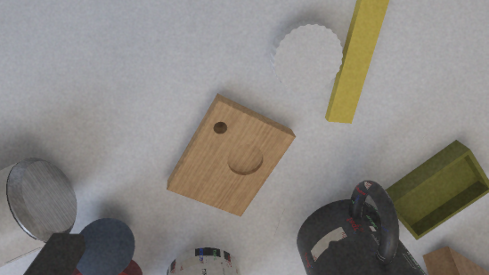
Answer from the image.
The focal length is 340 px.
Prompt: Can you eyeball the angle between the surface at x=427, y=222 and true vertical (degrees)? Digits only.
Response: 1

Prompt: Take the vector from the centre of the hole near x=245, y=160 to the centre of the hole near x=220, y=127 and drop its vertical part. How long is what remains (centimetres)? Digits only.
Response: 3

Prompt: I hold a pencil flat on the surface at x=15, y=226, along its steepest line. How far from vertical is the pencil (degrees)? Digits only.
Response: 80

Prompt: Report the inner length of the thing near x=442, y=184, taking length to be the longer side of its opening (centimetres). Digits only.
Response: 7

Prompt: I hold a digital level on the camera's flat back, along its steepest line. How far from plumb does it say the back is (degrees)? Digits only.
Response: 60

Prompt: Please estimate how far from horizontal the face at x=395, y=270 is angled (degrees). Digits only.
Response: 90

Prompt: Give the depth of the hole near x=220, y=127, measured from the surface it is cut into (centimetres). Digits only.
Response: 1

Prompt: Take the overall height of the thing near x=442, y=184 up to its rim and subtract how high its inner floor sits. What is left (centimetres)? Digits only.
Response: 1

